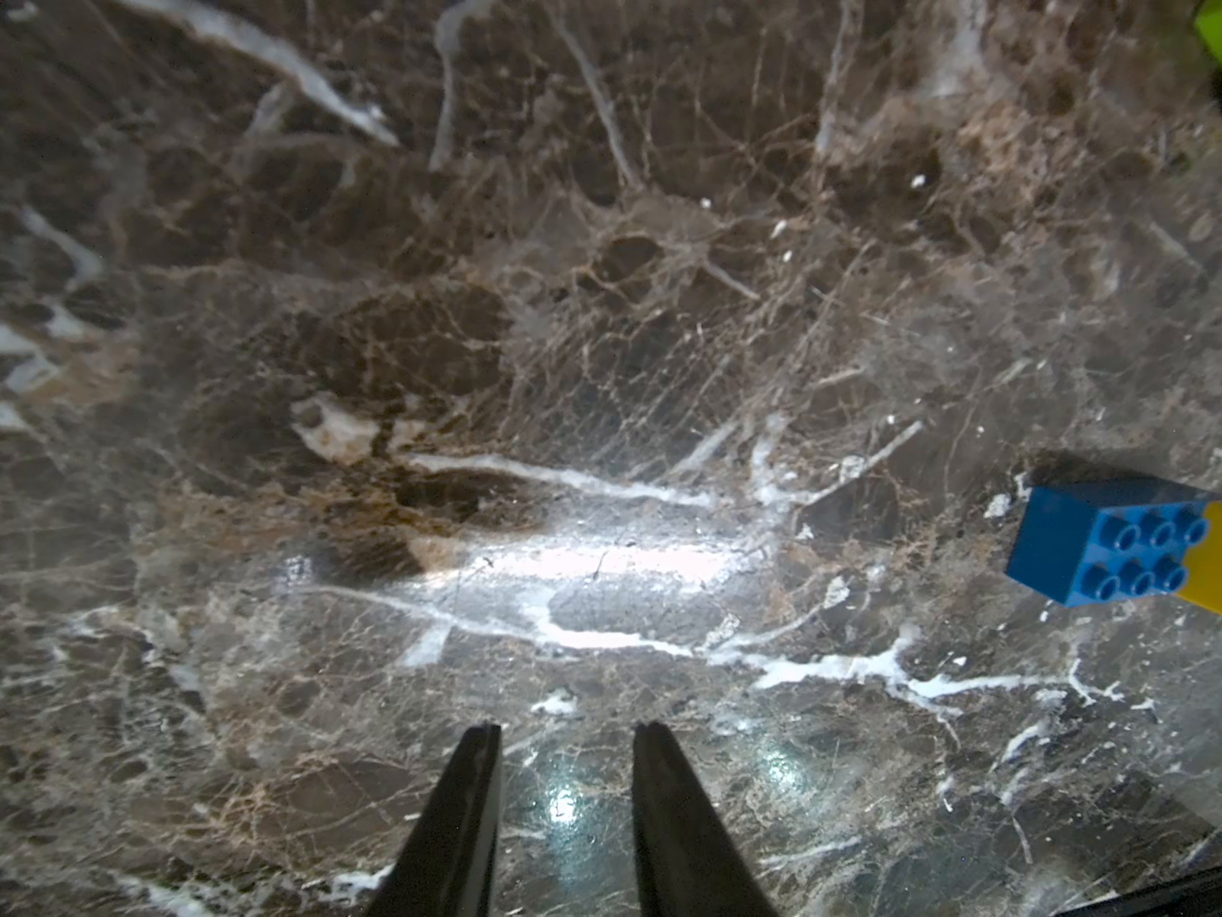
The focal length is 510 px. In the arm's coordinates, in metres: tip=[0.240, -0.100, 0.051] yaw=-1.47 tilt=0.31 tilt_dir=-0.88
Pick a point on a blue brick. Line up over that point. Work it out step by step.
Blue brick: pixel (1104, 539)
Spot straight below the gripper: (522, 613)
Error right in the picture ≈ 0.178 m
Error up in the picture ≈ 0.008 m
Picture right, in the arm's axes = (cos(yaw), sin(yaw)) = (cos(-1.47), sin(-1.47)) = (0.101, -0.995)
Picture up, in the arm's axes = (-sin(yaw), cos(yaw)) = (0.995, 0.101)
Move = error right × picture right + error up × picture up = 0.178 × (0.101, -0.995) + 0.008 × (0.995, 0.101) = (0.026, -0.176) m
Goal = tip + move = (0.240, -0.100) + (0.026, -0.176) = (0.266, -0.276) m
Distance to move = √(0.026² + (-0.176)²) = 0.178 m
Lined up before moving (within 0.02 m)? 0.178 ≥ 0.02, so no
